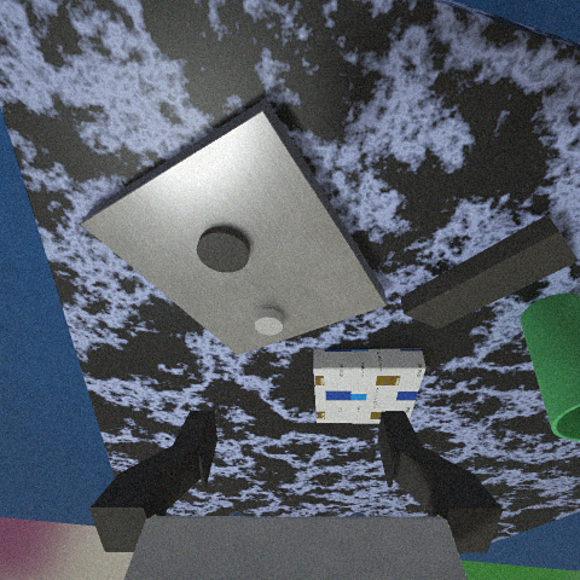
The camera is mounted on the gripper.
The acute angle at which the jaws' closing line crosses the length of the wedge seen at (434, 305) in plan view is 46 deg.
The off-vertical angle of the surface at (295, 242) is 90 deg.
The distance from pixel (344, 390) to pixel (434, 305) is 134 millimeters.
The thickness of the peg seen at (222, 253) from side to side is 35 millimeters.
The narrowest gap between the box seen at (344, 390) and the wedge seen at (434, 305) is 30 millimeters.
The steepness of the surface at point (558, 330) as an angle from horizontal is 83 deg.
